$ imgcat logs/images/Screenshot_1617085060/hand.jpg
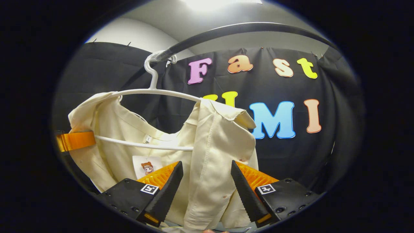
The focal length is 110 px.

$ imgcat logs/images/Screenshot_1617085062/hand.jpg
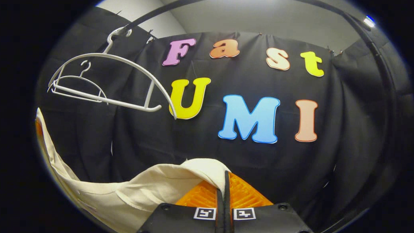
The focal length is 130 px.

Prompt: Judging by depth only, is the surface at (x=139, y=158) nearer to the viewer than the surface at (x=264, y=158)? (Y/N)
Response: N.

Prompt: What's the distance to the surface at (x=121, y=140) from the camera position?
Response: 0.871m.

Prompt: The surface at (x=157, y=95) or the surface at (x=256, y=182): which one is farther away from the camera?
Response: The surface at (x=157, y=95).

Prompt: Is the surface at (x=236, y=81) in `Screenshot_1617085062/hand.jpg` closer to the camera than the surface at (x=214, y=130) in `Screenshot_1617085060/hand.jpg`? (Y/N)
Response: N.

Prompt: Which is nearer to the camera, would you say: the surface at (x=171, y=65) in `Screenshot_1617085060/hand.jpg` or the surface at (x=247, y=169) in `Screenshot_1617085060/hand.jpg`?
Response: The surface at (x=247, y=169) in `Screenshot_1617085060/hand.jpg`.

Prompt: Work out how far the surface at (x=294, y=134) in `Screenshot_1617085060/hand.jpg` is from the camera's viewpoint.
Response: 0.544m.

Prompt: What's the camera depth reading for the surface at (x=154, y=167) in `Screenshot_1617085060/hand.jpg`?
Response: 0.145m.

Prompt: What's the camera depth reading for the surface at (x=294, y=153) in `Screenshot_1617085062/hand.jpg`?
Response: 0.599m.

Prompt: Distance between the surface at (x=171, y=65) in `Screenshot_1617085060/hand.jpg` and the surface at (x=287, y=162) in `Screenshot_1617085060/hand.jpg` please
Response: 1.617m.

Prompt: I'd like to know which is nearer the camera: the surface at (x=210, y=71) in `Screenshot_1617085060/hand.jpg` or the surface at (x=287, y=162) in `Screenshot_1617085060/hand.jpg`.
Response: The surface at (x=287, y=162) in `Screenshot_1617085060/hand.jpg`.

